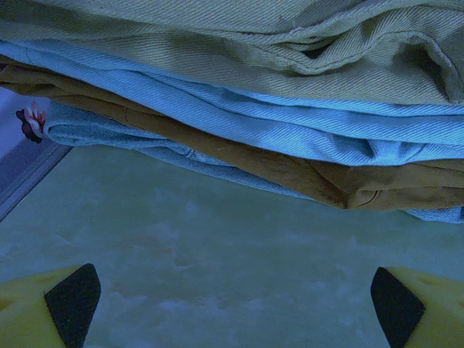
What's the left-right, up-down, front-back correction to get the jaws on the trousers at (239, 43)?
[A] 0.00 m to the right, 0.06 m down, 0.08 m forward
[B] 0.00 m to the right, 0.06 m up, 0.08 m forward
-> [B] 0.00 m to the right, 0.06 m up, 0.08 m forward
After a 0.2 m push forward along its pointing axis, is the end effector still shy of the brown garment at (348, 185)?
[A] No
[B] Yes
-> [A] No
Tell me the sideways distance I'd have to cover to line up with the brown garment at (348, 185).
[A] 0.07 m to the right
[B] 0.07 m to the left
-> [A] 0.07 m to the right
